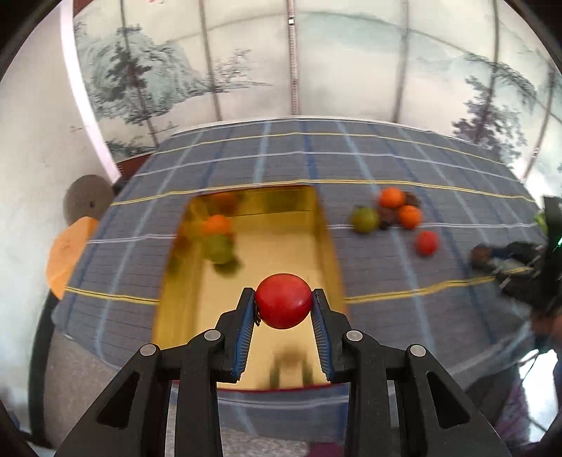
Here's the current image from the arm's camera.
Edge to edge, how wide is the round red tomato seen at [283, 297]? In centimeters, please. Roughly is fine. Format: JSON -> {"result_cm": 3}
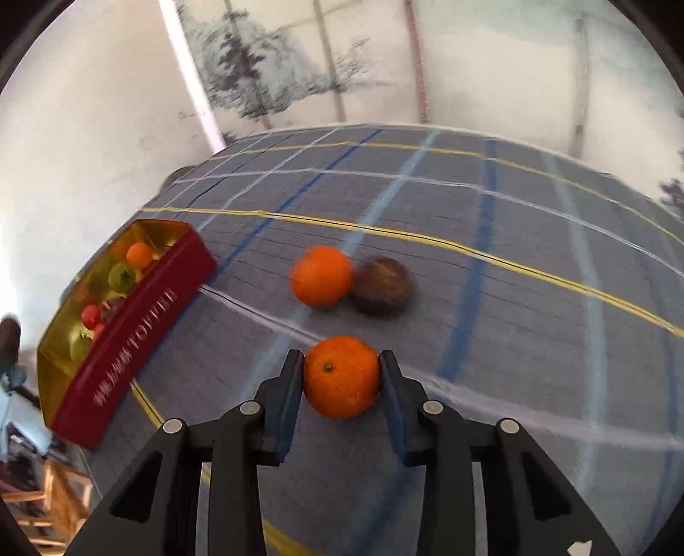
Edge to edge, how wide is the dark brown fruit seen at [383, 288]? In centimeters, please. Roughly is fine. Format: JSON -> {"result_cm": 4}
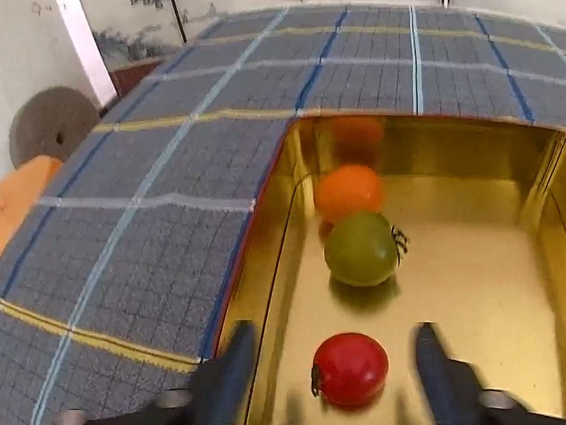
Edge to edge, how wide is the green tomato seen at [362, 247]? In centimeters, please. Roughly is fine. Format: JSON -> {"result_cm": 4}
